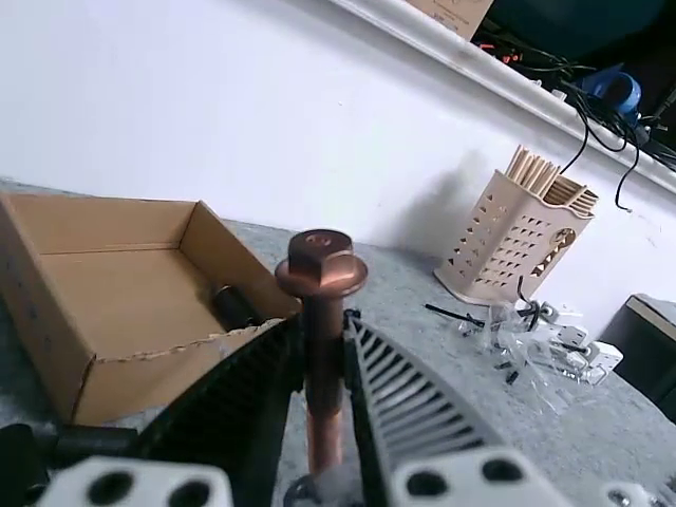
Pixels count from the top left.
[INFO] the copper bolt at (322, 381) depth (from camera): 11.6 cm
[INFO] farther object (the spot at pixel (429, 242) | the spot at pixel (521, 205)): the spot at pixel (429, 242)
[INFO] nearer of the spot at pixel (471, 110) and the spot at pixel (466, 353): the spot at pixel (466, 353)
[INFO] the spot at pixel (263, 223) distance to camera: 54.7 cm
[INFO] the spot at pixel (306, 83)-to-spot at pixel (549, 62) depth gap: 19.1 cm
